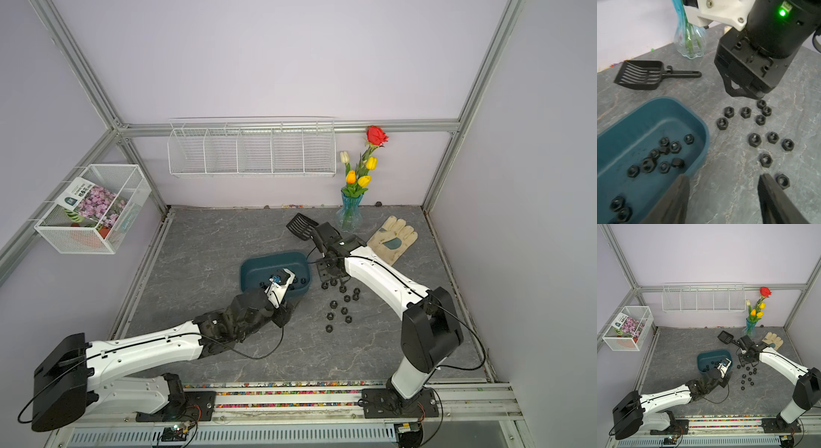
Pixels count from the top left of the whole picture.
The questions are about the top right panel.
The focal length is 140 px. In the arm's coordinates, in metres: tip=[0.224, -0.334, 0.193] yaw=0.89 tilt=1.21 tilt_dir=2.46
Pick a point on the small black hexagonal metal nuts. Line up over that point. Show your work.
Small black hexagonal metal nuts: at (648, 164)
Spot straight below the gripper: (720, 213)
Offset right in the image ≈ -0.137 m
Offset up in the image ≈ 0.069 m
Image right, in the arm's axes = (cos(yaw), sin(yaw)) = (cos(0.89), sin(0.89)) = (0.629, 0.777)
Image up, in the arm's axes = (-sin(yaw), cos(yaw)) = (-0.777, 0.629)
Move = offset right * image right + offset up * image up = -0.137 * (0.629, 0.777) + 0.069 * (-0.777, 0.629) = (-0.140, -0.063) m
New position = tip + move = (0.224, -0.334) + (-0.140, -0.063) = (0.084, -0.397) m
Length of the move = sqrt((-0.140)^2 + (-0.063)^2) = 0.154 m
Lined up already (within 0.02 m)? 0.154 >= 0.02, so no
